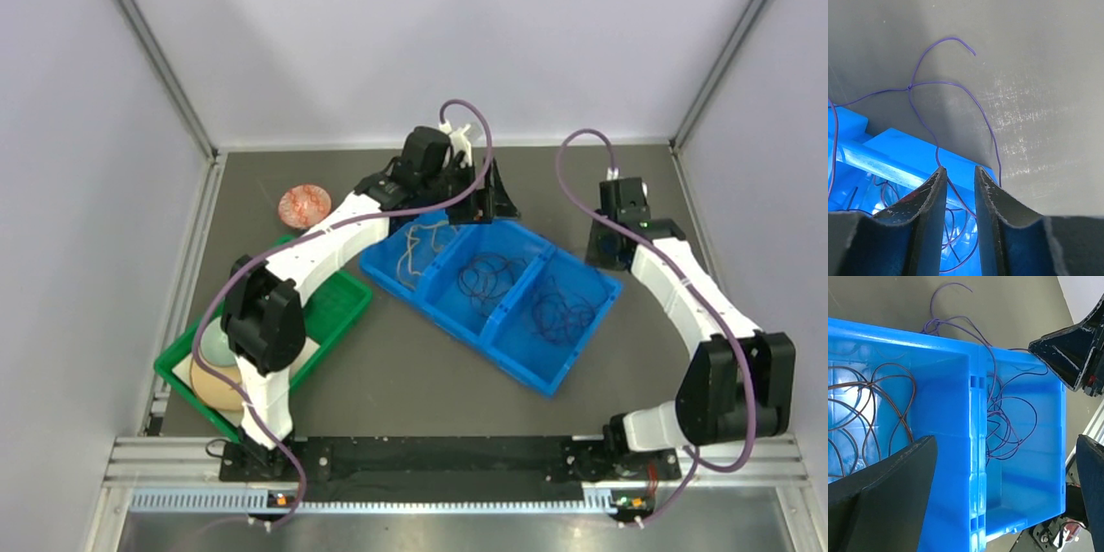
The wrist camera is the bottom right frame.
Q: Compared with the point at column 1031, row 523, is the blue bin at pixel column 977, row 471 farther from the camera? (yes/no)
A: No.
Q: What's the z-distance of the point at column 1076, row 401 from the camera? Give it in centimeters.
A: 58.8 centimeters.
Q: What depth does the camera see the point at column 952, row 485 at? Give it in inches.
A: 11.5 inches.
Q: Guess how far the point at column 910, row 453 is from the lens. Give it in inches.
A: 4.7 inches.
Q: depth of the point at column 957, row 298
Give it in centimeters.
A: 39.4 centimeters.
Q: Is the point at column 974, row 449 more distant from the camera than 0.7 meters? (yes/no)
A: No.
